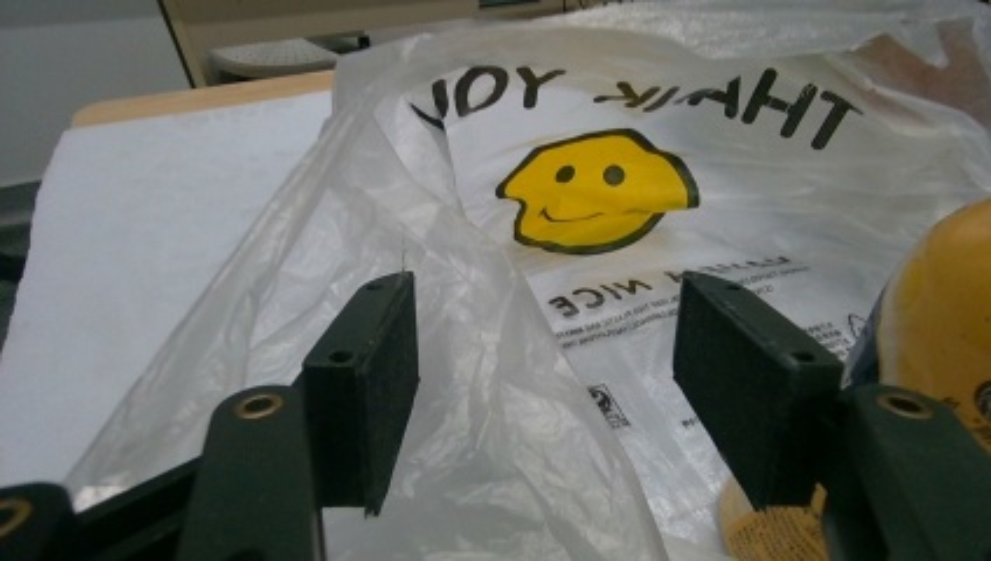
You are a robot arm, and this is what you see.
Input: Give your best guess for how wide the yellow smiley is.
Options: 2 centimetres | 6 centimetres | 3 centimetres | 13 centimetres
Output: 6 centimetres
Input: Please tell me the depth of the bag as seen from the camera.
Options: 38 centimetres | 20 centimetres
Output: 20 centimetres
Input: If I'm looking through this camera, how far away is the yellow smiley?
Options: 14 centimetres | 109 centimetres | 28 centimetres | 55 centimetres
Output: 28 centimetres
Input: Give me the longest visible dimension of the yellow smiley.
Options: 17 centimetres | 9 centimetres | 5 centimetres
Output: 9 centimetres
